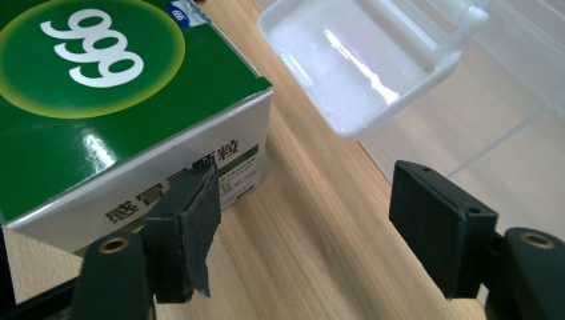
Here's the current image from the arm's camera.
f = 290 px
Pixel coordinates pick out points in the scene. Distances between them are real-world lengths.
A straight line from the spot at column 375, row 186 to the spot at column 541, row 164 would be 11.9 cm long.
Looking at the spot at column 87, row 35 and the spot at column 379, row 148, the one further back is the spot at column 379, row 148.
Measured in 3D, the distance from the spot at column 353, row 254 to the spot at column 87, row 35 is 14.3 cm.
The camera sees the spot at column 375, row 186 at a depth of 16.7 cm.
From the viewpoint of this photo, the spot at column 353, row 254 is 14.7 cm away.
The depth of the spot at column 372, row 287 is 14.0 cm.
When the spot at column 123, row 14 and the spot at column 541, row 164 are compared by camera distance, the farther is the spot at column 541, row 164.
